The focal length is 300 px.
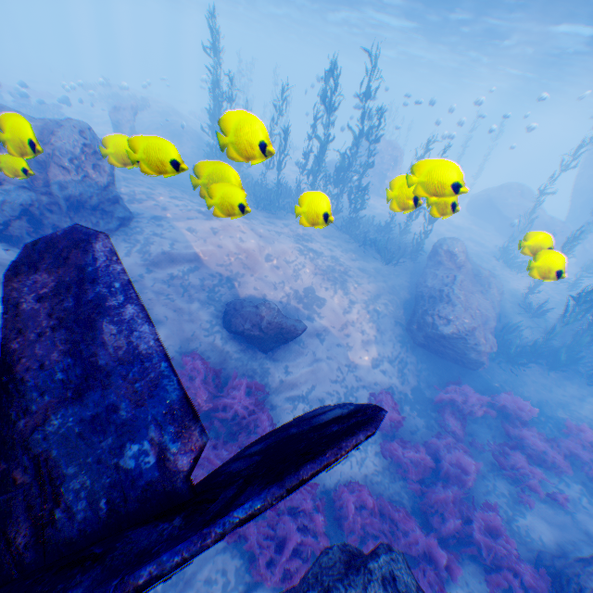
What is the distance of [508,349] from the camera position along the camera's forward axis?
41.2ft

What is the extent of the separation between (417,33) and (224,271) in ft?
105

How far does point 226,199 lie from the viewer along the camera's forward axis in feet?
11.8

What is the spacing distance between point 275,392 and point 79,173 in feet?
28.9

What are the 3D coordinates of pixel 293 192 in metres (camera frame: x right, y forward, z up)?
(-0.23, 21.11, 7.42)

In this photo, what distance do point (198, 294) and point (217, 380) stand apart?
2.97 m

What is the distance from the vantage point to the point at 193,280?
9961mm

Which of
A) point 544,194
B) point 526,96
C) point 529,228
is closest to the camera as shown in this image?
point 544,194

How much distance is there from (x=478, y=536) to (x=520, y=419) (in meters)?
4.86

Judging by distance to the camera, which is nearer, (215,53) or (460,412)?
(460,412)

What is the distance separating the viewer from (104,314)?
7.96 feet

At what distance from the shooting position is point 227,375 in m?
8.95

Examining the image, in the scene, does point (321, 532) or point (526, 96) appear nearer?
point (321, 532)

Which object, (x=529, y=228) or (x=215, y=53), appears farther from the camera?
(x=529, y=228)

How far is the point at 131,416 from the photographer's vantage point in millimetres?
2203

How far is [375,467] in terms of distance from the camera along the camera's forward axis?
8586 millimetres

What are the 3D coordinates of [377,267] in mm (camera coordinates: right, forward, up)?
(3980, 14555, 1433)

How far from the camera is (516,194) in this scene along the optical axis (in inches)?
977

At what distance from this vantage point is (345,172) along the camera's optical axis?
1585 centimetres

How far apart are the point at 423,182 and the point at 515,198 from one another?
2719 cm

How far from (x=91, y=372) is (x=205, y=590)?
608 cm

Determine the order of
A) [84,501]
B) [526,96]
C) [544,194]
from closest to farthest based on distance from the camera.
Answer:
[84,501] < [544,194] < [526,96]

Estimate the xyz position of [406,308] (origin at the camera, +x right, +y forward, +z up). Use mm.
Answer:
(4883, 13188, -515)
